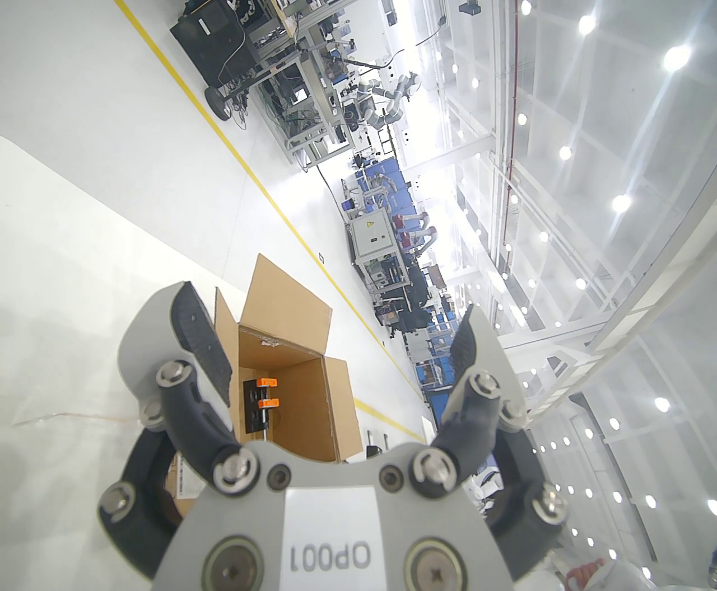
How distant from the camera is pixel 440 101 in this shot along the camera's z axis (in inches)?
246.58

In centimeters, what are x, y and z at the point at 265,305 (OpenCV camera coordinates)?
(-12.5, 2.5, 44.7)

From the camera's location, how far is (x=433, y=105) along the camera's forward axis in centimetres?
635.3

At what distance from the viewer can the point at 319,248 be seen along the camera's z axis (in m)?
3.483

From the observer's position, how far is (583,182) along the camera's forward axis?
4060 mm

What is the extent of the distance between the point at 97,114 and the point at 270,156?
1.973 m

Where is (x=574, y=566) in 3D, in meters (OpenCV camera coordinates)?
(5.788, 6.818, 5.722)

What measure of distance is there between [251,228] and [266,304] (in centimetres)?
178.0

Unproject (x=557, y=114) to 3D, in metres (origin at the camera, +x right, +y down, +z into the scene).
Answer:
(3.476, -2.822, 4.003)

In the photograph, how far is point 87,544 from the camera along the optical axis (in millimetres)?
264

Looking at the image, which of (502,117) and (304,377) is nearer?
(304,377)

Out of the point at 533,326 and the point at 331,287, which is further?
the point at 533,326

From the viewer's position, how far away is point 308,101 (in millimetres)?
3429

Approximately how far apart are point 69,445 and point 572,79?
227.37 inches

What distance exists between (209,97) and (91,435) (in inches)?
95.96

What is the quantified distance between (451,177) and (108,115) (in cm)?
717.7

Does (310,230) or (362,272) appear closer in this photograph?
(310,230)

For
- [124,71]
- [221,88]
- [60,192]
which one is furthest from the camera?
[221,88]

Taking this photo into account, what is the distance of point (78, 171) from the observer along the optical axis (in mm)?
951

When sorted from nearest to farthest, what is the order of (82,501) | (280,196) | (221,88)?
(82,501), (221,88), (280,196)

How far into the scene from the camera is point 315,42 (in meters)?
2.960

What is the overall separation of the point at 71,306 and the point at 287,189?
9.695 feet

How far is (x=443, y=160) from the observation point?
6.094 meters
